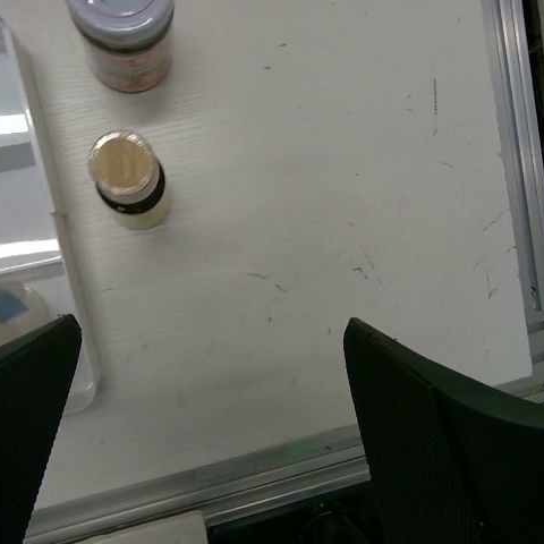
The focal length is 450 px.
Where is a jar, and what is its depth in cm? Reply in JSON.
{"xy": [127, 33], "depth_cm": 23.8}
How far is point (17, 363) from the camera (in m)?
0.107
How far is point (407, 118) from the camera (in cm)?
36.0
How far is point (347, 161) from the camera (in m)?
0.356
